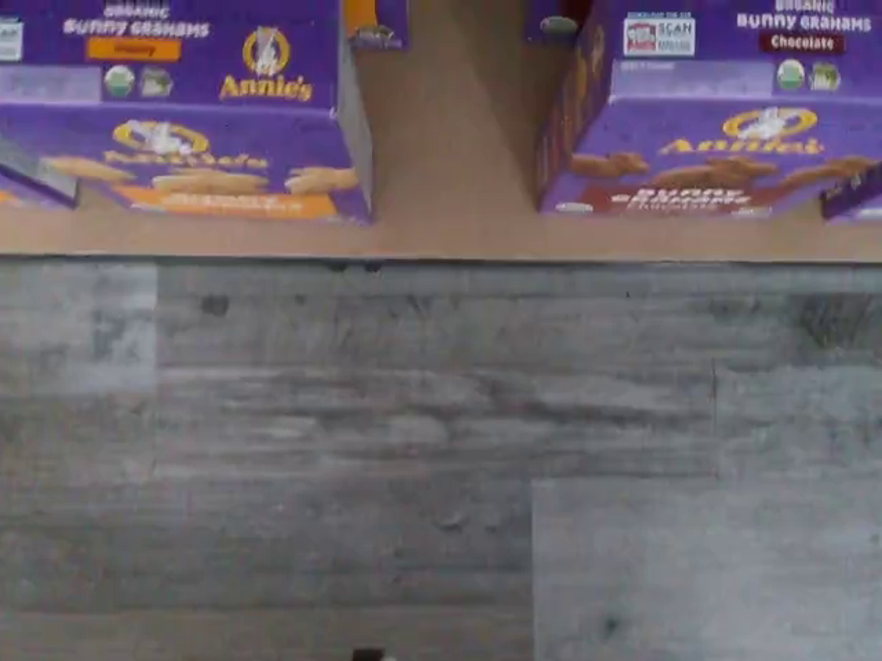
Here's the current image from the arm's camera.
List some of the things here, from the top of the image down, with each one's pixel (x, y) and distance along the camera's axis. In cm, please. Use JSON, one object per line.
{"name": "purple cracker box", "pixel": [743, 108], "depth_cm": 30.3}
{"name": "purple cracker box", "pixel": [254, 109], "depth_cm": 28.8}

